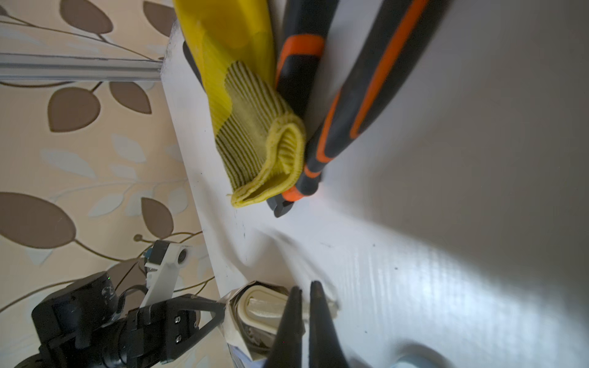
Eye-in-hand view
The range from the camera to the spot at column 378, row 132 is 8.7 cm.
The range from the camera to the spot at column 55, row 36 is 32.1 cm.
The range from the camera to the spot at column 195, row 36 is 12.4 cm.
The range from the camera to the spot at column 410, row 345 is 10.3 cm.
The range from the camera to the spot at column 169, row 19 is 32.9 cm.
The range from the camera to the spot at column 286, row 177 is 10.6 cm.
